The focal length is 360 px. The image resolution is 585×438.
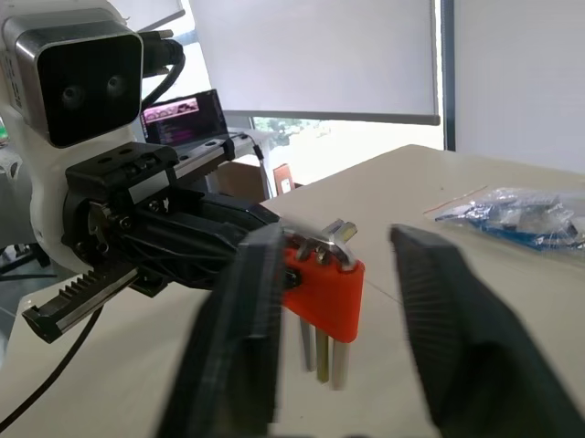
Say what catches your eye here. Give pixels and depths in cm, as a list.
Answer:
- hex key holder (322,297): 11.0 cm

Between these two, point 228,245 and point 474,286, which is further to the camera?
point 228,245

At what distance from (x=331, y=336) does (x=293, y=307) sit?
0.048ft

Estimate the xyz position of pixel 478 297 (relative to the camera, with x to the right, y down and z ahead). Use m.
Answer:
(0.037, 0.015, 0.069)

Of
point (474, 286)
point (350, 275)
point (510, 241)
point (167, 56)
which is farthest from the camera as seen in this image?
point (510, 241)

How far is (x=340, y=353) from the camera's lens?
12.0 cm

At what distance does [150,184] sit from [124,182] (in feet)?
0.036

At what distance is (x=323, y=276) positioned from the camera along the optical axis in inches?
4.22

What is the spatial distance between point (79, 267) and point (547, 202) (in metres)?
0.546

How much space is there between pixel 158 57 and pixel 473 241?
1.482 ft

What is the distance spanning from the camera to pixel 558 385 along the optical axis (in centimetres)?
6.1

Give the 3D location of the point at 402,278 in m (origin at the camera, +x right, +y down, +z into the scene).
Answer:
(0.029, 0.015, 0.091)

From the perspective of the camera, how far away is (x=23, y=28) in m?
0.115

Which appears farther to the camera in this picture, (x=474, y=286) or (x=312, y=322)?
(x=312, y=322)

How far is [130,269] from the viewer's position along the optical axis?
0.145 metres

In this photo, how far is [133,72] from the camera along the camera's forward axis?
138 mm

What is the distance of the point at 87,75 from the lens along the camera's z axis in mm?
126

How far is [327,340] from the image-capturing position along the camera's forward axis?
0.394ft
